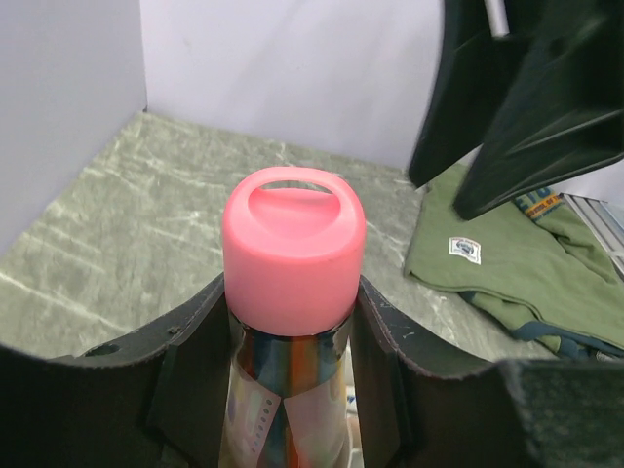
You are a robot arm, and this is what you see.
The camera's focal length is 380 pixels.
Report the depth value at point (254, 443).
14.1 centimetres, roughly.
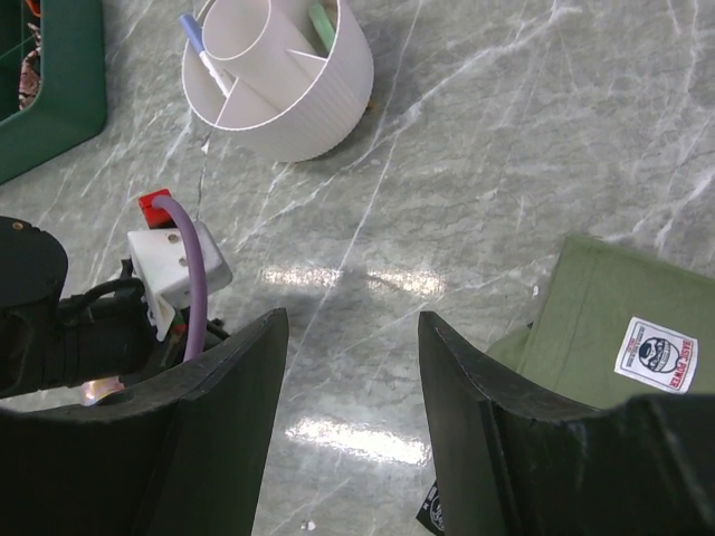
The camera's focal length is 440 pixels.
Report the depth value at point (670, 346).
27.7 centimetres, roughly.
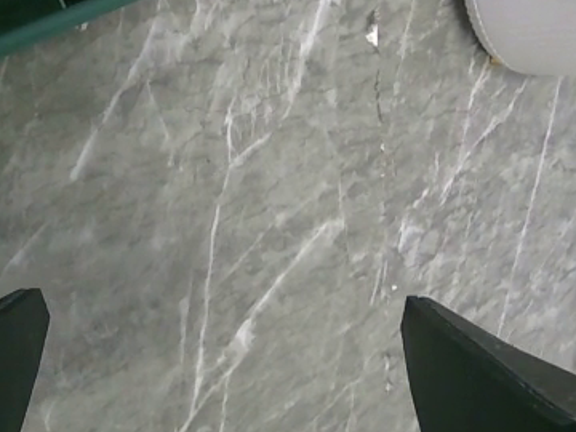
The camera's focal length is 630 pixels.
Report the depth value at point (218, 404).
34.0 centimetres, roughly.
